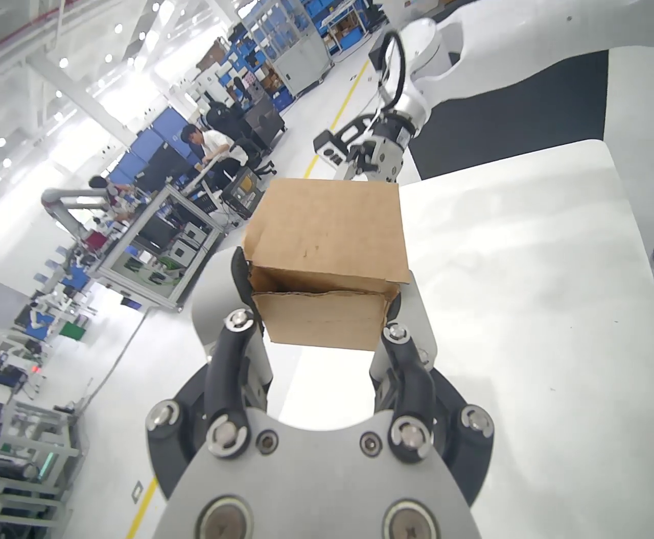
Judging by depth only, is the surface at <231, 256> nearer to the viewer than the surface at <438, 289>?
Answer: yep
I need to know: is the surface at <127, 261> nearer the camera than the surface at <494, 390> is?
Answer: nope
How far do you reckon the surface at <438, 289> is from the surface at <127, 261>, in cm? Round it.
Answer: around 313cm
